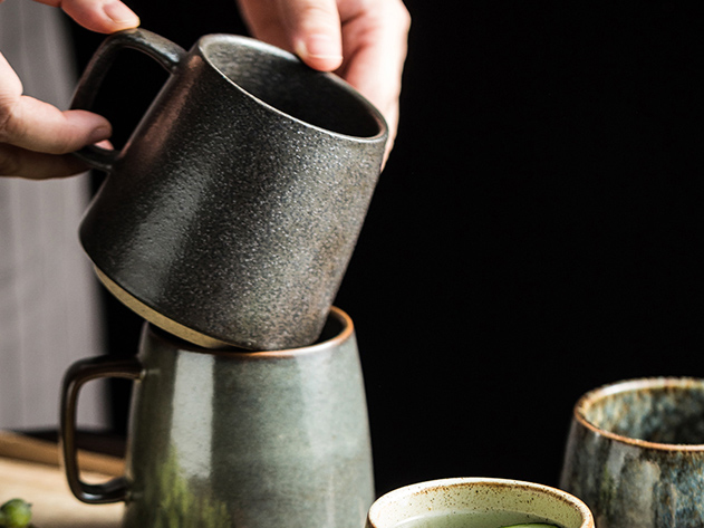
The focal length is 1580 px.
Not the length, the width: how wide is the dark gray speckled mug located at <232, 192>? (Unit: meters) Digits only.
0.104
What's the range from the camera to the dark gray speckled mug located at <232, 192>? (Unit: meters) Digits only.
0.590
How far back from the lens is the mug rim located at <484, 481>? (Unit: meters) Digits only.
0.577
